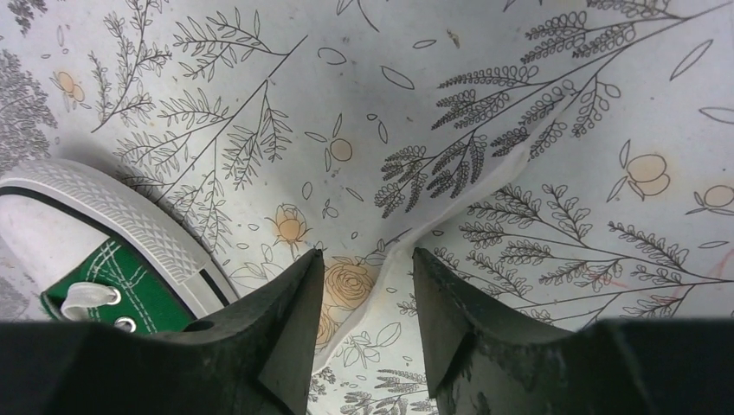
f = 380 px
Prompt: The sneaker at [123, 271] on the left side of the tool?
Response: Yes.

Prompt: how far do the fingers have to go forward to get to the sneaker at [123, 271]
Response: Approximately 0.9 cm.

